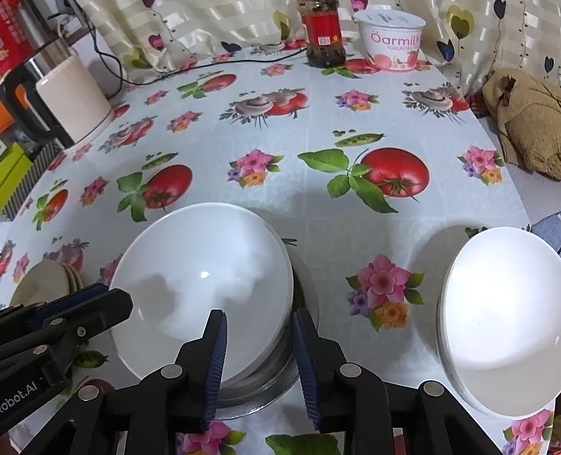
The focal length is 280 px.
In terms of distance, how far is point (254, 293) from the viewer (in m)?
0.161

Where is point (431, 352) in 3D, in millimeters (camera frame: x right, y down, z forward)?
(103, 82, 154)

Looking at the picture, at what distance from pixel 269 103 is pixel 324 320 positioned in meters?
0.292

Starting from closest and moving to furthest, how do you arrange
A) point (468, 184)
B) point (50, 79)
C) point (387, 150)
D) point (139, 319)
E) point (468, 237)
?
point (139, 319) → point (468, 237) → point (468, 184) → point (387, 150) → point (50, 79)

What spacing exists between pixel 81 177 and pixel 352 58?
0.499 m

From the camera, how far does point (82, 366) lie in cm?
18.9

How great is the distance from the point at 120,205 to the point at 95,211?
0.159ft

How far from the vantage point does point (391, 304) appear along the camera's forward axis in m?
0.180

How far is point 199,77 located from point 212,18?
13.1cm

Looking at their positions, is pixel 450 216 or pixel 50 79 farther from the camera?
pixel 50 79

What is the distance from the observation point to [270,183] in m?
0.265

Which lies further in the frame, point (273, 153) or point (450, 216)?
point (273, 153)

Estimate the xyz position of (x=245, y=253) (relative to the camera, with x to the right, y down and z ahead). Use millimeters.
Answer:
(-21, 16, 166)

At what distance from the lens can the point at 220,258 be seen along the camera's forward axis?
0.174 meters

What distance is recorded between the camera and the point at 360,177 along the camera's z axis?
249 mm

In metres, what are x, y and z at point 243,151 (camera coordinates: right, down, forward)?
(-0.040, -0.085, 0.302)

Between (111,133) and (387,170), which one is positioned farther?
(111,133)

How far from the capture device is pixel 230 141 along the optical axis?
318 millimetres

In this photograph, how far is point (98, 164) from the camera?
1.233 ft

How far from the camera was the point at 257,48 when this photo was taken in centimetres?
49.9

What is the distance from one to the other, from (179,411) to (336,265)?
16.3cm

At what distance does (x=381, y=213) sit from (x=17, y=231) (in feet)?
1.913

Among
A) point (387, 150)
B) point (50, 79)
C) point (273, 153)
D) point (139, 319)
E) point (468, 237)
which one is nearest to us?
point (139, 319)
